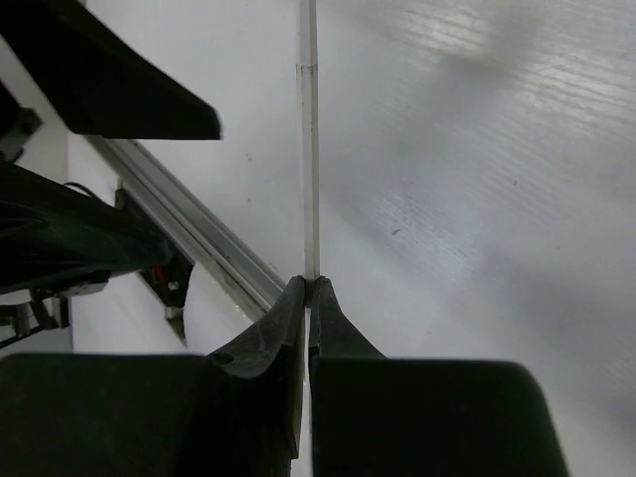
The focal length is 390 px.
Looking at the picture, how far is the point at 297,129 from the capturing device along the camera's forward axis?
310 mm

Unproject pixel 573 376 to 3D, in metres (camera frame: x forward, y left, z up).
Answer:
(0.211, -0.135, -0.077)

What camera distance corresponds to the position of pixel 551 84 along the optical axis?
0.630 ft

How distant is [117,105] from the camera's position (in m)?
0.17

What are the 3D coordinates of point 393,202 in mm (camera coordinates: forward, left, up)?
(266, -45, 23)

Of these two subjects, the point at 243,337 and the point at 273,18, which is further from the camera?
the point at 273,18

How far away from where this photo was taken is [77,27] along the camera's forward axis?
14.3 centimetres

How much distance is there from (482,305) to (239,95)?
26.7 cm

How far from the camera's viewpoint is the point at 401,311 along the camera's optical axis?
279 millimetres

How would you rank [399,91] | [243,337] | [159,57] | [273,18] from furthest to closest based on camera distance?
[159,57], [273,18], [399,91], [243,337]

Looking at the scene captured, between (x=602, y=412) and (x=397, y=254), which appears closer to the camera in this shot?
(x=602, y=412)

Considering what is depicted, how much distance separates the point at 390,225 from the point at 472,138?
0.08m

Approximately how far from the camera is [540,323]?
217mm

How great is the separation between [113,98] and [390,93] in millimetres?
162

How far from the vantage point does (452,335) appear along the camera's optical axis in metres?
0.26

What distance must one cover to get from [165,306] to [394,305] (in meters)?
0.37

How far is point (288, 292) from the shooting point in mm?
121

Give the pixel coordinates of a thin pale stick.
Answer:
(310, 149)
